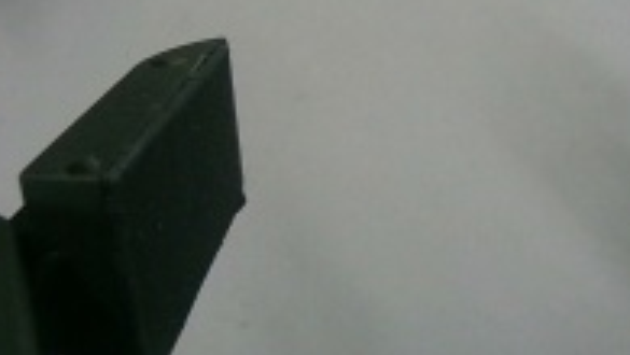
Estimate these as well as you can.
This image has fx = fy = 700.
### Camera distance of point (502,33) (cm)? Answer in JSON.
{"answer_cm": 16.7}

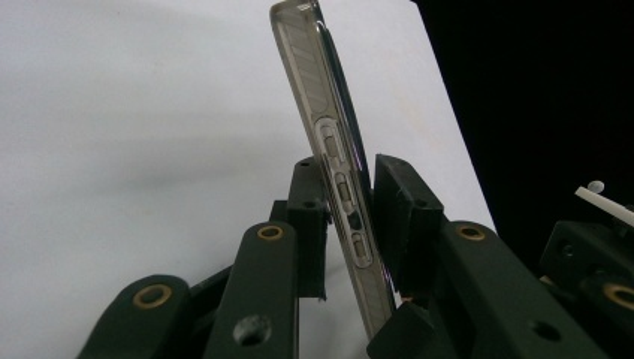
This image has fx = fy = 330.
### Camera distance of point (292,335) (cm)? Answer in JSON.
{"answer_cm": 4.8}

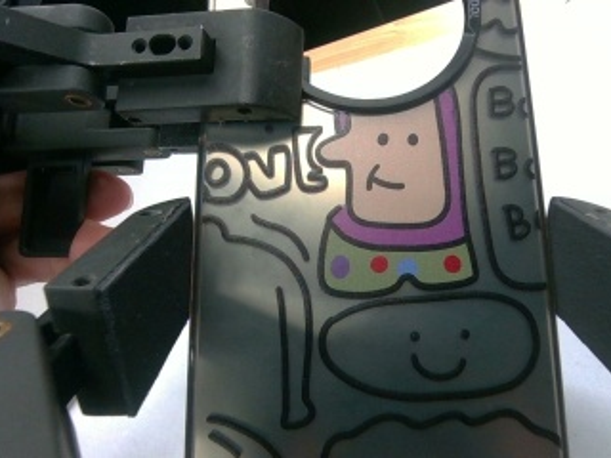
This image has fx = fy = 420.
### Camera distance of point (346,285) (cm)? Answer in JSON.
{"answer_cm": 9.3}

